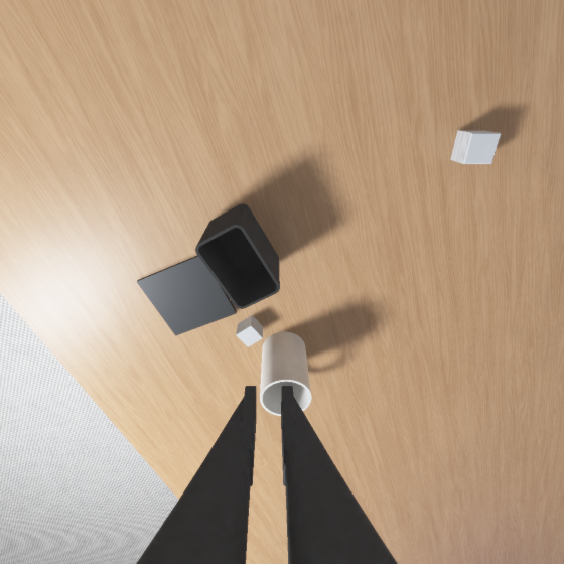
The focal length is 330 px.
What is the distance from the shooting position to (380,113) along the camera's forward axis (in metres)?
0.36

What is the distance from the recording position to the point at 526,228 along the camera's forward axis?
1.390 feet

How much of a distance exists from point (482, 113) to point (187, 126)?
12.58 inches

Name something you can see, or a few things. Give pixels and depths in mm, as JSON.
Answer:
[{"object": "mug", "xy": [284, 368], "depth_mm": 428}, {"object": "cube", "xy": [250, 330], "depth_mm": 460}, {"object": "block", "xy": [474, 146], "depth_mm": 346}, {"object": "tile", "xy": [186, 295], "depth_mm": 455}, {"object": "bin", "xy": [240, 257], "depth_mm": 432}]

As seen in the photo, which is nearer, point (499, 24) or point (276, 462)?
point (499, 24)

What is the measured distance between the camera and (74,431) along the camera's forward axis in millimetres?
1706

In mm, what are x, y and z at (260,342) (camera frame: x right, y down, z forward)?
(-33, 92, 504)

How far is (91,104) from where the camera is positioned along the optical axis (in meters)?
0.35

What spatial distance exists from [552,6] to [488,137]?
0.409 feet

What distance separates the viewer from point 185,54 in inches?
12.95

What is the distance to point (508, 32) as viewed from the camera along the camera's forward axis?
325mm

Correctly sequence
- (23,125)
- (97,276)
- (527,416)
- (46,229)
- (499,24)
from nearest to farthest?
(499,24) → (23,125) → (46,229) → (97,276) → (527,416)

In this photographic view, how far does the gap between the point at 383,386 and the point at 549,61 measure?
1.521ft

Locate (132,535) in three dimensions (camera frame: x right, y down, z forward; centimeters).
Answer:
(-99.5, 168.5, 221.0)

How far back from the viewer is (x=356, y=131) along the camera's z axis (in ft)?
1.20

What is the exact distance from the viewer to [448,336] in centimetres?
50.6

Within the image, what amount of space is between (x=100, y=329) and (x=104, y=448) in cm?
167.5

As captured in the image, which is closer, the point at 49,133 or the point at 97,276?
the point at 49,133
